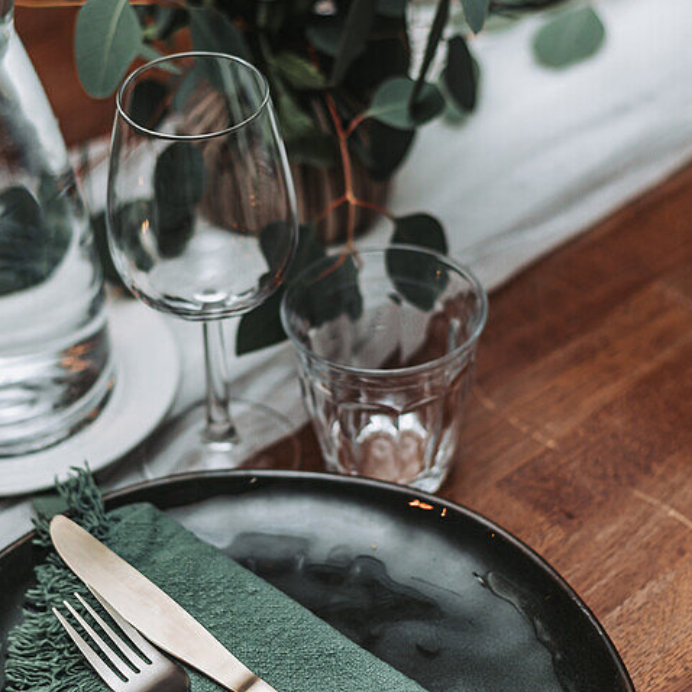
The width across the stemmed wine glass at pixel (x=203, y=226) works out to 7.6 centimetres.
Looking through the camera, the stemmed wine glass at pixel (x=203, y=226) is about 90.6 centimetres away.
